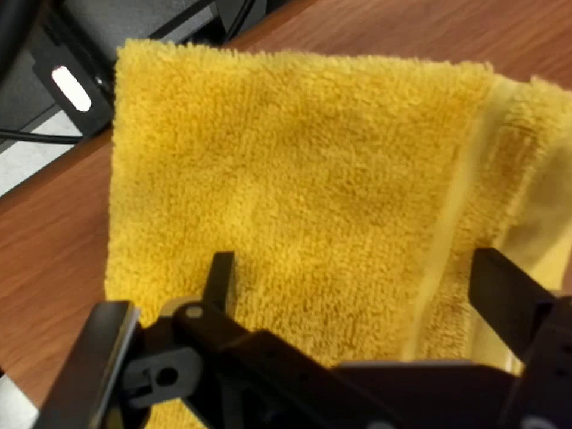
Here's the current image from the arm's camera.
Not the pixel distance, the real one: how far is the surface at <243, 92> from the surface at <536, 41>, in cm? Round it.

11 cm

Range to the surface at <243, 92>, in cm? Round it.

15 cm

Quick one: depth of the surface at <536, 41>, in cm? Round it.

16 cm

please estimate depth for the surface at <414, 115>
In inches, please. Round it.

6 in

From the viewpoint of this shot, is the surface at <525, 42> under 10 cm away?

no

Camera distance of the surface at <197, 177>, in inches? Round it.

6 in

